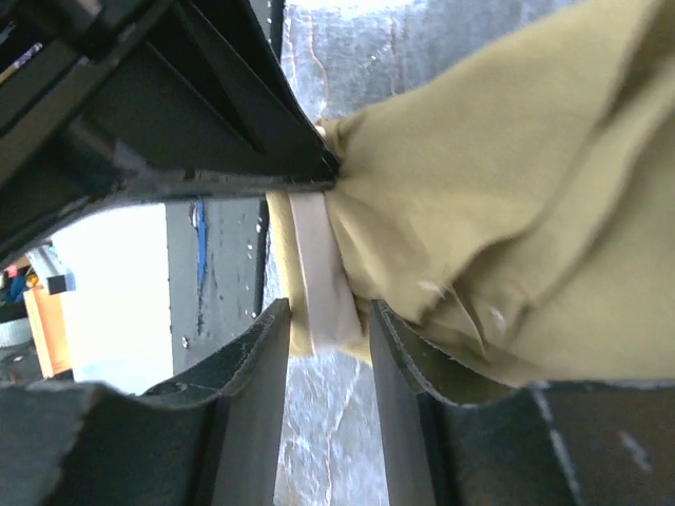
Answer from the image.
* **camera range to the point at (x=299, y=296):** 6.0 inches.
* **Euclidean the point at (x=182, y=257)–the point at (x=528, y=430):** 11.2 inches.
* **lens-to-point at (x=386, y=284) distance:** 5.3 inches.
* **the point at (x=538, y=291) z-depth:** 4.2 inches.
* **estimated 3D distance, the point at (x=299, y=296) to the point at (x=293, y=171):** 1.8 inches.
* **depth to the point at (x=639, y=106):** 3.4 inches.
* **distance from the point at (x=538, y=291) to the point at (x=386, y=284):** 1.8 inches.
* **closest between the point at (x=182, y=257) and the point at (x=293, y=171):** The point at (x=293, y=171).
